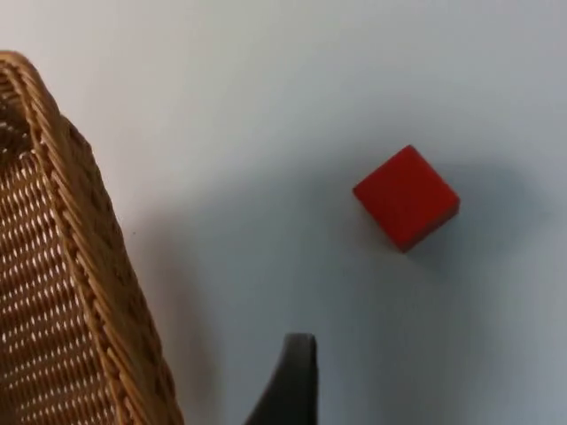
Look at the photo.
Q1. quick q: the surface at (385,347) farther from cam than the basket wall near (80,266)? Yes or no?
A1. Yes.

